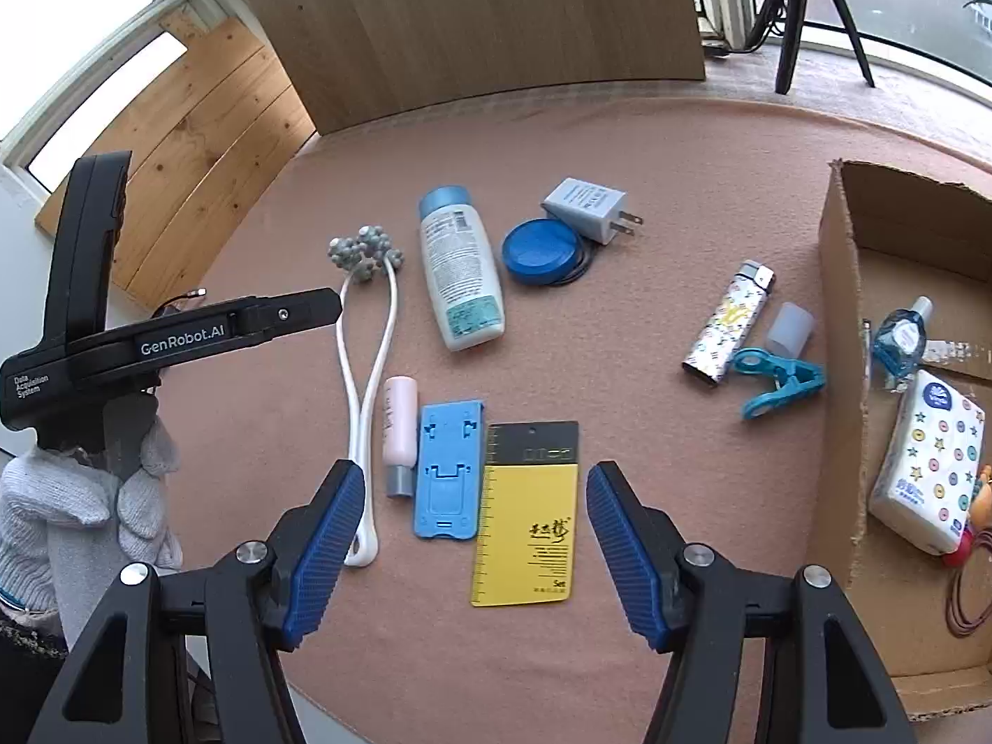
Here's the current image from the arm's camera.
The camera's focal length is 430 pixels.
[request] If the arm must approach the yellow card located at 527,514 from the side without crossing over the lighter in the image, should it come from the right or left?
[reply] left
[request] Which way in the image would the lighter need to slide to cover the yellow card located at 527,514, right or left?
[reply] left
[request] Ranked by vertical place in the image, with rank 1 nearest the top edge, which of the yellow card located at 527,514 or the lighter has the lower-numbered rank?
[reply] the lighter
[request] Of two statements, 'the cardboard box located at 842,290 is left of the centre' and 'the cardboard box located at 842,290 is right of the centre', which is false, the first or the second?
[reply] the first
